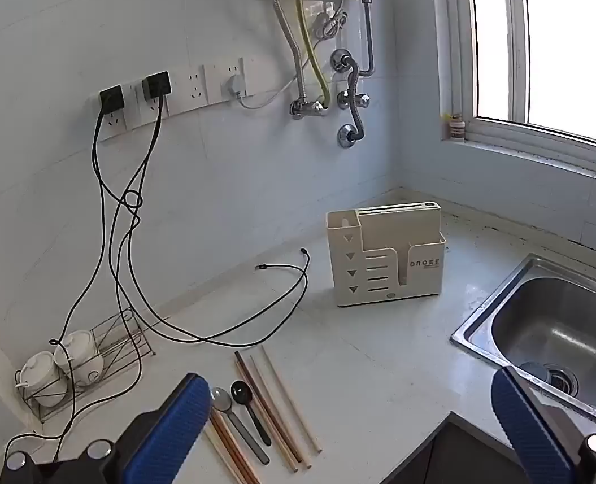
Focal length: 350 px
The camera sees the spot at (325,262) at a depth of 81.8 centimetres.
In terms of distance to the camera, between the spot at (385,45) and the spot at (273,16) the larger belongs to the spot at (385,45).
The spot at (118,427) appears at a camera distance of 47.4 centimetres.
